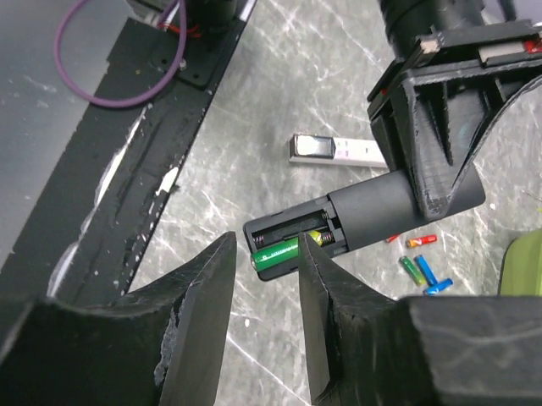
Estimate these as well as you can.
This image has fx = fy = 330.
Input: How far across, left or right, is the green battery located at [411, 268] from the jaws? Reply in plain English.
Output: The TCP must translate sideways to align with the green battery located at [411, 268], by 0.179 m to the right.
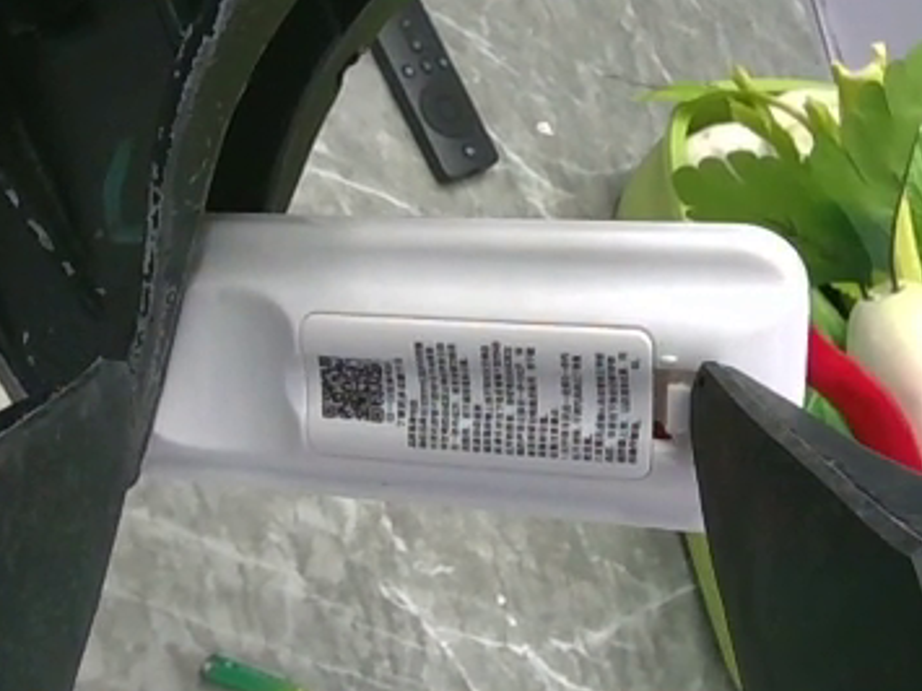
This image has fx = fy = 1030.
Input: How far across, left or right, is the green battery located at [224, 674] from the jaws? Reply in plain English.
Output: The TCP must translate sideways to align with the green battery located at [224, 674], by 0.076 m to the left.
